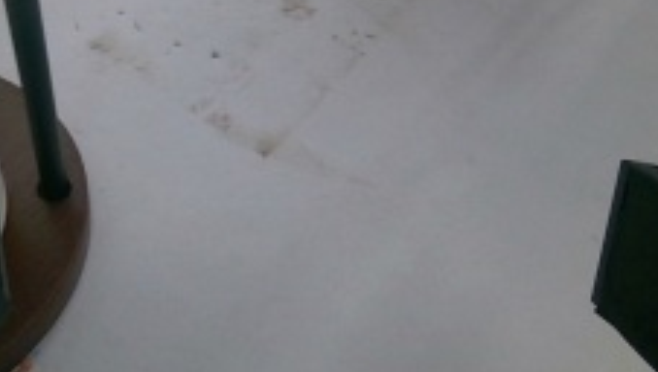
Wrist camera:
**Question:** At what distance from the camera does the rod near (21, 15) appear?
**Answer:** about 112 millimeters

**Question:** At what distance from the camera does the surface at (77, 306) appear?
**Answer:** about 150 millimeters

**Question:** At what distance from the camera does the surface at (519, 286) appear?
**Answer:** about 186 millimeters

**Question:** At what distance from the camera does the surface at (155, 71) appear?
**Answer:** about 204 millimeters

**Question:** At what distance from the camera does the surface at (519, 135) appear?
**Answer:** about 225 millimeters

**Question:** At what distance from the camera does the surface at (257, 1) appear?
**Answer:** about 239 millimeters

